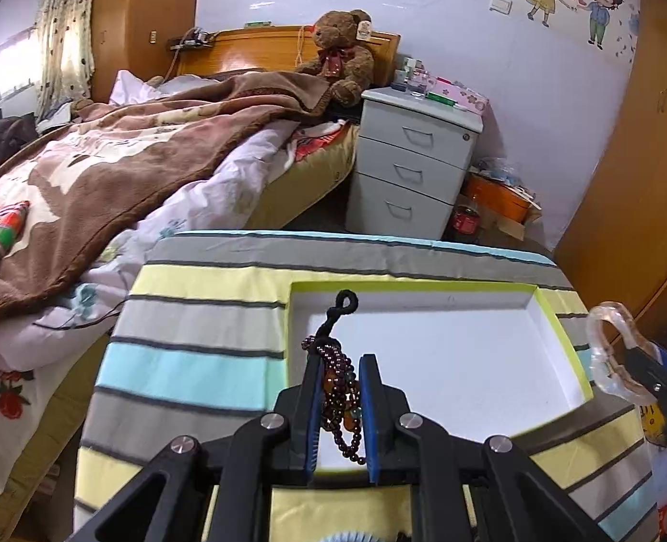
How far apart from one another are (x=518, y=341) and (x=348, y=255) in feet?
0.687

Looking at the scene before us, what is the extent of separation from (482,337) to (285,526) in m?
0.239

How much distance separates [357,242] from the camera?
1.126ft

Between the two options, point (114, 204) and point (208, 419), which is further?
point (114, 204)

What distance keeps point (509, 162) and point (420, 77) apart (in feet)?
1.734

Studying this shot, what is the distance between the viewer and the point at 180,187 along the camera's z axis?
500 mm

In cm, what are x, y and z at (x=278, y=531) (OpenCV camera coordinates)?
(-3.6, 16.1, 12.8)

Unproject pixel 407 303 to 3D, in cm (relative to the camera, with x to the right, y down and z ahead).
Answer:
(7.0, 3.1, 27.2)

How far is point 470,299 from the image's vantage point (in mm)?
282

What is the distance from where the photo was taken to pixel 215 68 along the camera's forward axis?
54.81 inches

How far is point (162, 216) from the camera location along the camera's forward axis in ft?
1.415

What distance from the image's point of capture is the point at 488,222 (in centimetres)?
108.2

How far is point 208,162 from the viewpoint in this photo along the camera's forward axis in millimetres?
589

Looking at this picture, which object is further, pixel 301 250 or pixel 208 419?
pixel 301 250

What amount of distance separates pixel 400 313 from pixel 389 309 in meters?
0.010

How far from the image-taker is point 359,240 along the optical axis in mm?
345

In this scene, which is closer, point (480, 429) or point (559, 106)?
point (480, 429)
